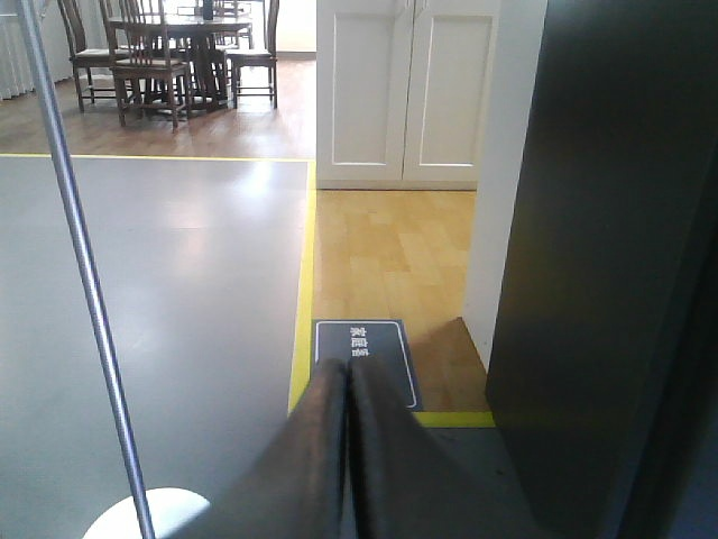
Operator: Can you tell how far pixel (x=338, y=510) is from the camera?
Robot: 0.07 metres
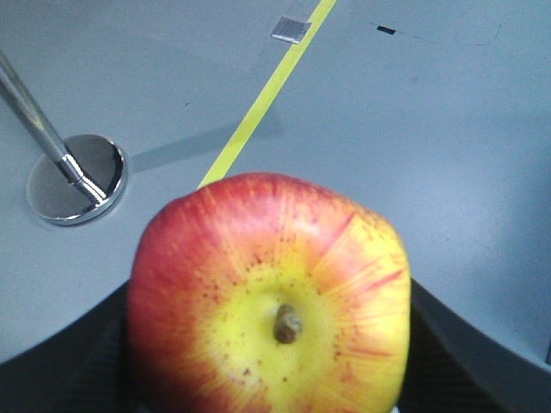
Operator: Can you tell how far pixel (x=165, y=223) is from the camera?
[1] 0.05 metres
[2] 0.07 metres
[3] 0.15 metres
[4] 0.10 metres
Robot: 4
